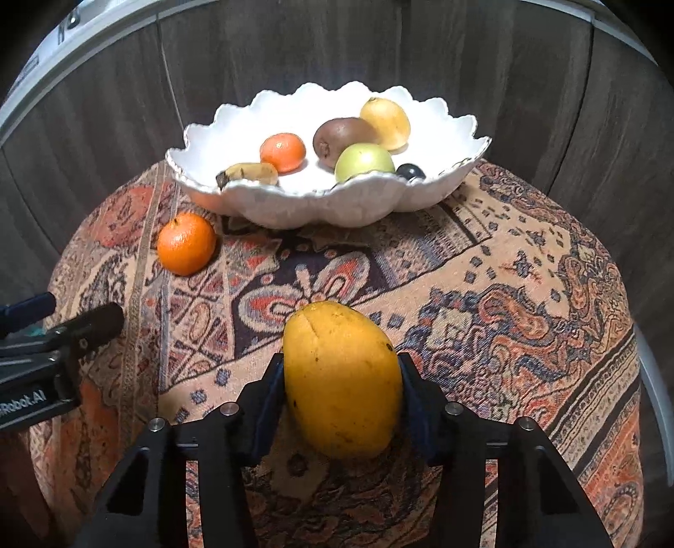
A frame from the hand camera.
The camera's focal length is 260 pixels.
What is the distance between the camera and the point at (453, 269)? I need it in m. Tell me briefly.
Seen from the camera, the point at (453, 269) lies at a depth of 0.165 meters.

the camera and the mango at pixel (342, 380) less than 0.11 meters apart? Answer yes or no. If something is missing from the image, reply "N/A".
yes

